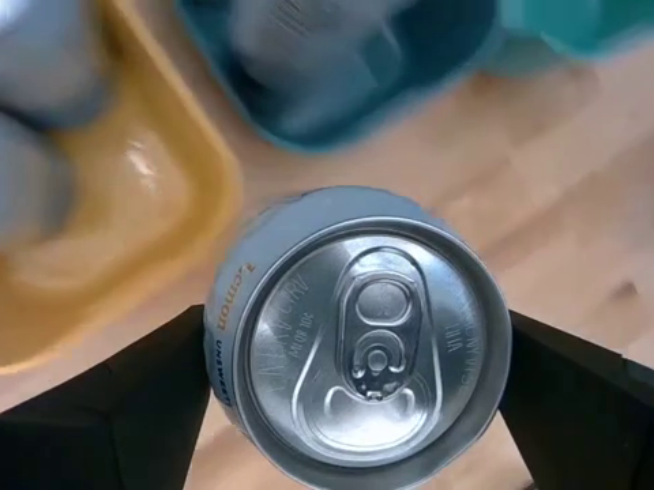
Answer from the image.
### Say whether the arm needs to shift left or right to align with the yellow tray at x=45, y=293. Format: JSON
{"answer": "left"}

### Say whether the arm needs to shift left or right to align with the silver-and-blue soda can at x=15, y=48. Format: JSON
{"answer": "left"}

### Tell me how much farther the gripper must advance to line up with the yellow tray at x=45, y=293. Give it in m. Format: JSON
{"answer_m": 0.128}

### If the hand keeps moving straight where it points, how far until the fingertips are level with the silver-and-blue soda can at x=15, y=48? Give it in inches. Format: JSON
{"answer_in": 2.2}

